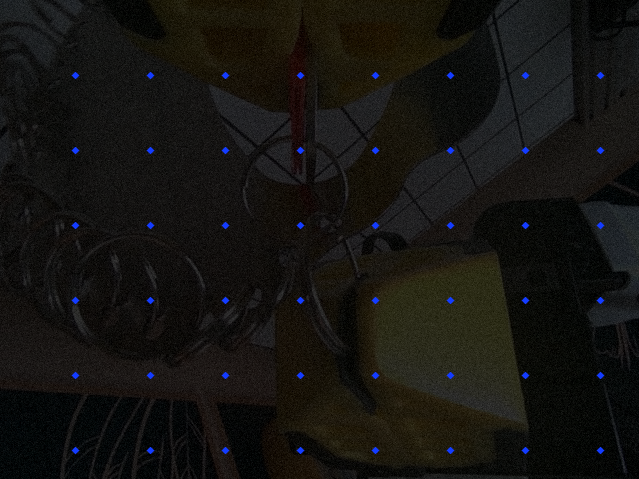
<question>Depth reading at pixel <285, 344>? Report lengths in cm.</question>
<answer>8.8 cm</answer>
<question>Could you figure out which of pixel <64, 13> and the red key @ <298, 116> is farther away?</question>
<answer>pixel <64, 13></answer>
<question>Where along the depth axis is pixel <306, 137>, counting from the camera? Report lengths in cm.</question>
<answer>7.6 cm</answer>
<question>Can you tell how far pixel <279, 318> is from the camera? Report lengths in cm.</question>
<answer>9.2 cm</answer>
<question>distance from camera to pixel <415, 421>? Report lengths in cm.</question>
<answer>8.4 cm</answer>
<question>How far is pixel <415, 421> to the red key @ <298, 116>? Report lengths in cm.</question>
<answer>6.3 cm</answer>
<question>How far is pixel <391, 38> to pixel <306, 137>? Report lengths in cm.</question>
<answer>2.1 cm</answer>
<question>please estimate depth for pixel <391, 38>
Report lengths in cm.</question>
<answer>6.9 cm</answer>
